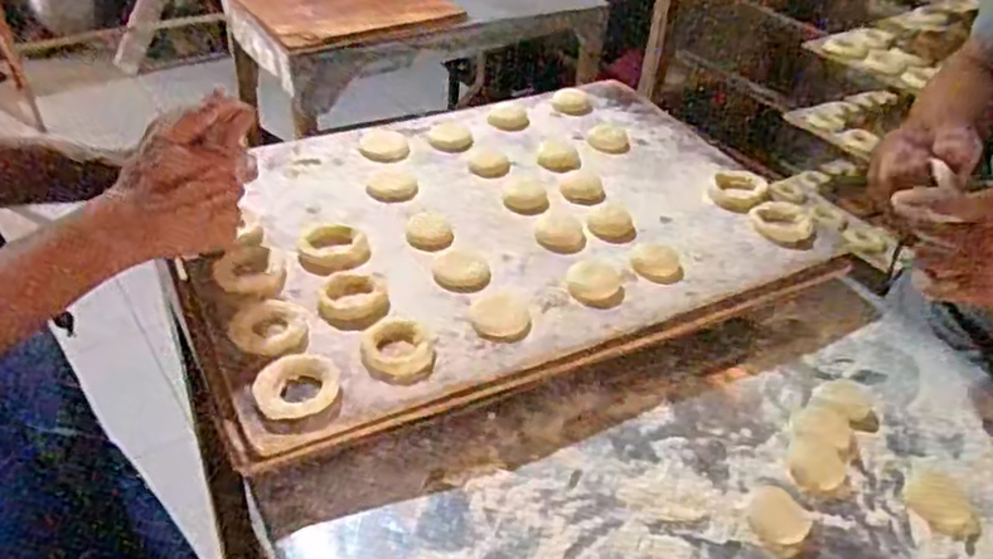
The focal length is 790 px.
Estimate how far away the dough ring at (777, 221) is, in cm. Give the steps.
Edges: (748, 212), (815, 231)
Actual size ≈ 7.0 cm
Size in pixels = sqrt((815 - 748)^2 + (231 - 212)^2) = 70 px
Depth = focal length * actual size / size in pixels = 790 * 7.0 / 70 = 79.0 cm
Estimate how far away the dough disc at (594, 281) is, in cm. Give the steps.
Edges: (565, 281), (623, 281)
Actual size ≈ 5.2 cm
Size in pixels = 623 - 565 = 58 px
Depth = focal length * actual size / size in pixels = 790 * 5.2 / 58 = 70.8 cm
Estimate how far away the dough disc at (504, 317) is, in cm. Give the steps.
Edges: (468, 317), (531, 317)
Actual size ≈ 5.3 cm
Size in pixels = 531 - 468 = 63 px
Depth = focal length * actual size / size in pixels = 790 * 5.3 / 63 = 66.5 cm
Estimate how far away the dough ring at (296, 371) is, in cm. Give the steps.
Edges: (251, 387), (340, 387)
Actual size ≈ 6.7 cm
Size in pixels = 340 - 251 = 89 px
Depth = focal length * actual size / size in pixels = 790 * 6.7 / 89 = 59.5 cm
